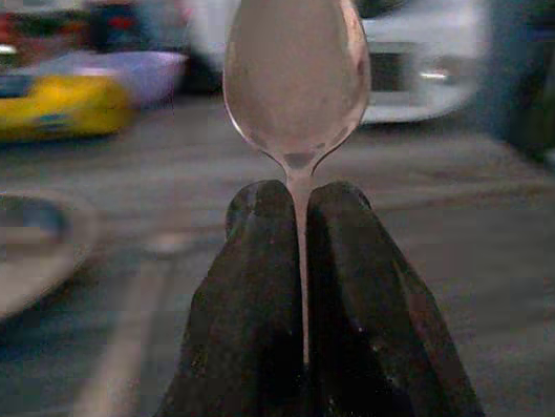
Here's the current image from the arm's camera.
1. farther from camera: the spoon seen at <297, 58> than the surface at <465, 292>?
Nope.
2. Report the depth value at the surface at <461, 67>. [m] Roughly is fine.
0.48 m.
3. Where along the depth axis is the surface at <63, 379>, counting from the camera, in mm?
201 mm.
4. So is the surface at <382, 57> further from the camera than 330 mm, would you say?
Yep.
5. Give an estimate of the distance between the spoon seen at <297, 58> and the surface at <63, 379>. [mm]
183 mm.
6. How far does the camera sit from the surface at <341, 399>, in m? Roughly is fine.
0.07 m.
